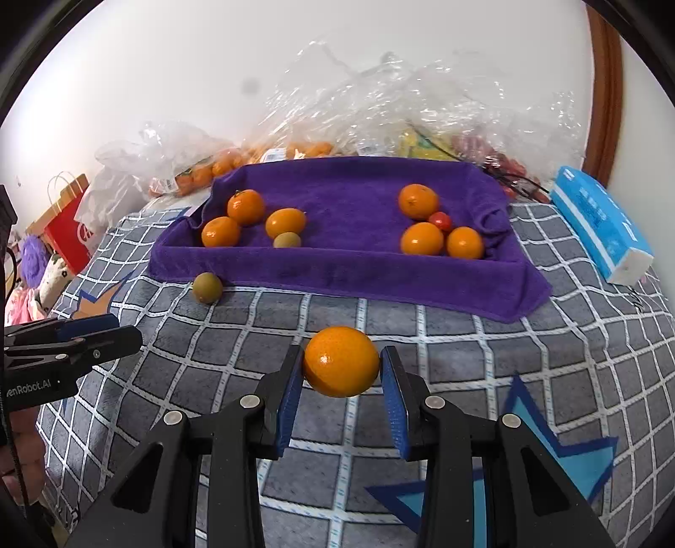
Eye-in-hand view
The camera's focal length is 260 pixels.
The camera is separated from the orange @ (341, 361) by 11 cm.
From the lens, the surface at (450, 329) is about 17 cm away.
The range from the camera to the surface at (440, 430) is 6 cm.
